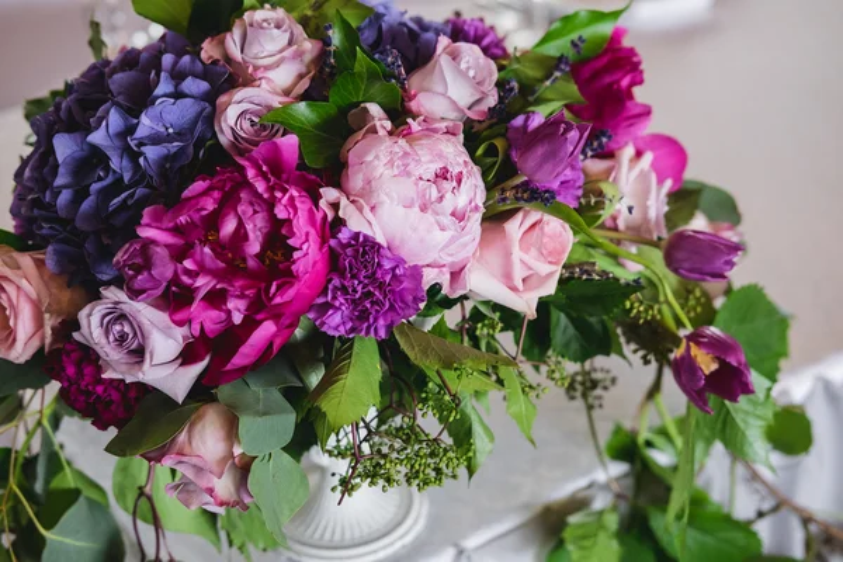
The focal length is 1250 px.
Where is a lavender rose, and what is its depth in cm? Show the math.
Location: (141, 343)
Edges: (83, 309), (197, 377)
Apparent size = √((197 - 83)² + (377 - 309)²) = 133 px
True size ≈ 7.7 cm
Depth = focal length · true size / apparent size = 1250 · 7.7 / 133 = 72.4 cm
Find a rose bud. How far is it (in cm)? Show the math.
Location: (207, 461)
Edges: (197, 410), (218, 512)
Apparent size = √((218 - 197)² + (512 - 410)²) = 104 px
True size ≈ 6.3 cm
Depth = focal length · true size / apparent size = 1250 · 6.3 / 104 = 75.7 cm
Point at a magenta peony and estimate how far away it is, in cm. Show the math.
Location: (246, 256)
Edges: (218, 382), (271, 141)
Apparent size = √((271 - 218)² + (382 - 141)²) = 247 px
True size ≈ 14.1 cm
Depth = focal length · true size / apparent size = 1250 · 14.1 / 247 = 71.4 cm
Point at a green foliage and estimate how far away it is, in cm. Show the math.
Location: (443, 350)
Edges: (395, 336), (514, 366)
Apparent size = √((514 - 395)² + (366 - 336)²) = 123 px
True size ≈ 7.4 cm
Depth = focal length · true size / apparent size = 1250 · 7.4 / 123 = 75.2 cm
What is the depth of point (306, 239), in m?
0.707
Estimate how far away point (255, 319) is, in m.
0.716
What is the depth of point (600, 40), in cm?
89.8
